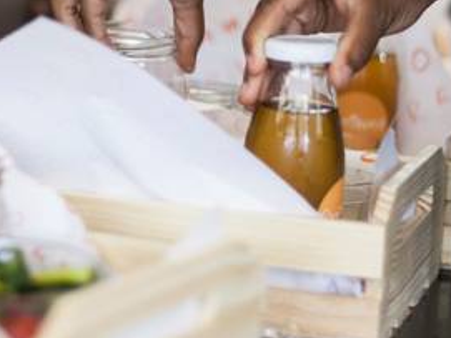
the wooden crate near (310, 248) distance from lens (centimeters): 155.0
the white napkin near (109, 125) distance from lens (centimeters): 162.4
